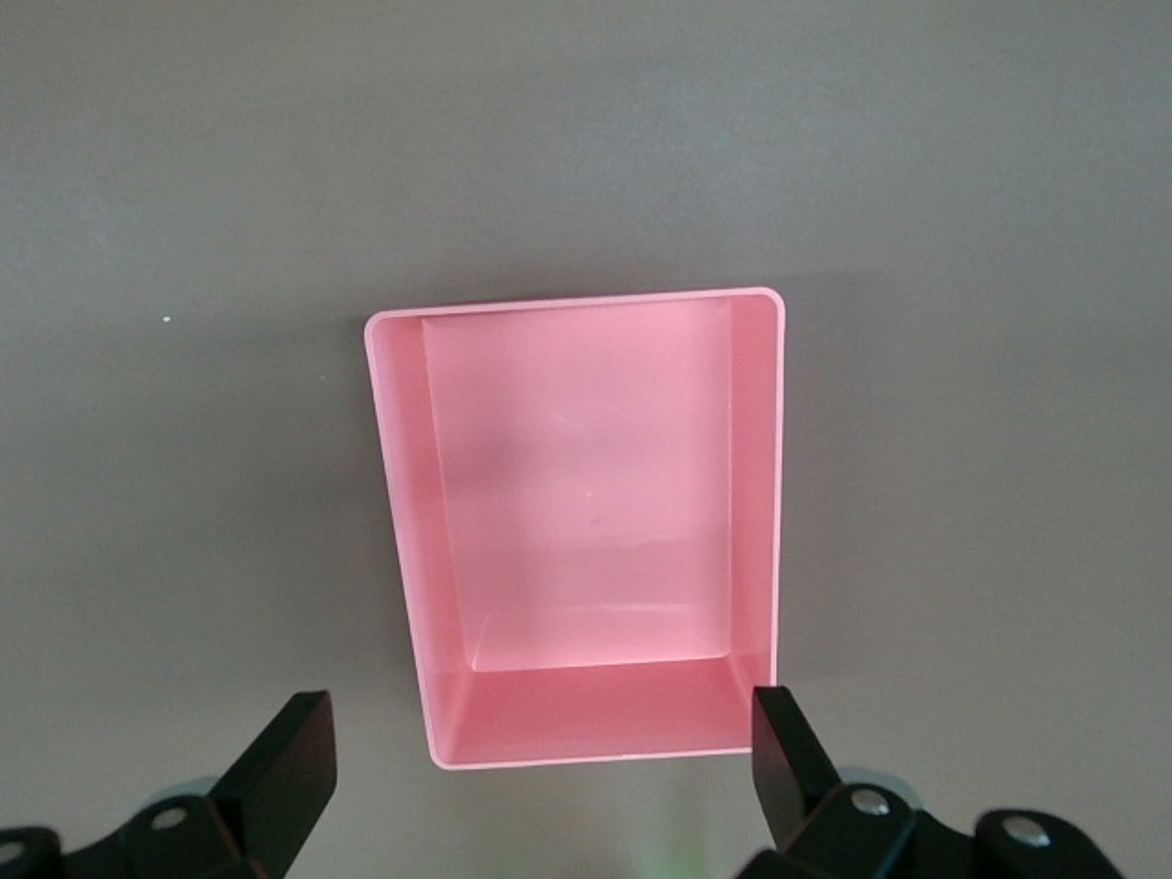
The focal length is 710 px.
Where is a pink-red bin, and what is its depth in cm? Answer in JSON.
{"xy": [586, 477], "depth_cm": 53.7}
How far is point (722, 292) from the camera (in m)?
0.40
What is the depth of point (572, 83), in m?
0.46
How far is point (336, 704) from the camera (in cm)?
59.3
